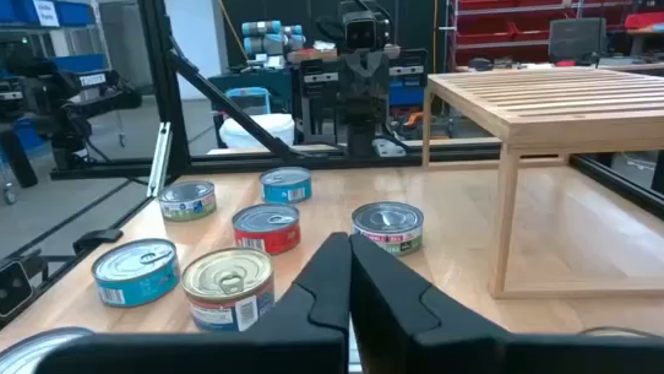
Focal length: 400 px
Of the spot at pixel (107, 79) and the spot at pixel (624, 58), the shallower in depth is the spot at pixel (107, 79).
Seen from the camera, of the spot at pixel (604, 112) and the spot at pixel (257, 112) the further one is the spot at pixel (257, 112).
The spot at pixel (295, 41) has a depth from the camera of 9.0 feet.
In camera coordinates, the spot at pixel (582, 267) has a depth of 1.4 feet.
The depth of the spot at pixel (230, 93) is 8.4 feet.
